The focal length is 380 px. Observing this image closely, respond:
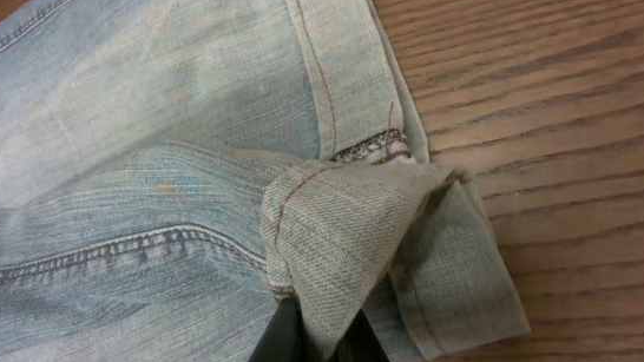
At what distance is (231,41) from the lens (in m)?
0.197

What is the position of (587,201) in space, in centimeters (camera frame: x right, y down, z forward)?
(9.5, 0.7, 13.7)

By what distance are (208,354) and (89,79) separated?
0.175m

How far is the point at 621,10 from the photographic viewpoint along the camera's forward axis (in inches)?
5.59

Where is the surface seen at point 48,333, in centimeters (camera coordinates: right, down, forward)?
(-14.4, 8.0, 19.8)

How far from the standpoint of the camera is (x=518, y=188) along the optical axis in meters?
0.145

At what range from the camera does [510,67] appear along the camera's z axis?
152 mm

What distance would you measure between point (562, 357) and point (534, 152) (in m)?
0.073

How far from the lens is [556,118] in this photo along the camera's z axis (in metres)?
0.144

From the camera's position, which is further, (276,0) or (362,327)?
(276,0)

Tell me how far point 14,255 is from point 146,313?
0.304ft

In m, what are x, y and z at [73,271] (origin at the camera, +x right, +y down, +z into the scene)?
(-0.125, 0.046, 0.190)

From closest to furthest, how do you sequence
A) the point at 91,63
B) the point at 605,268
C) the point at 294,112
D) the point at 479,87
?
the point at 605,268 → the point at 479,87 → the point at 294,112 → the point at 91,63

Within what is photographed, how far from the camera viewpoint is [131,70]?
218 millimetres

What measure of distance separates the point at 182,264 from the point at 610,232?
170mm

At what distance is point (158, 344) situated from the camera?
0.177m

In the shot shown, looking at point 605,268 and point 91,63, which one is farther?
point 91,63

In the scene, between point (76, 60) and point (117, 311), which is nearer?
point (117, 311)

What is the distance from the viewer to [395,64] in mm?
167

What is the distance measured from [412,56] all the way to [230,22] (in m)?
0.098

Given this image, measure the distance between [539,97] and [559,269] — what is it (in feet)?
0.212

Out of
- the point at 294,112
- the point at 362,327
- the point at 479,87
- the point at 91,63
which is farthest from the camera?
the point at 91,63

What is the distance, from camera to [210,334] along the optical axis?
0.170 meters
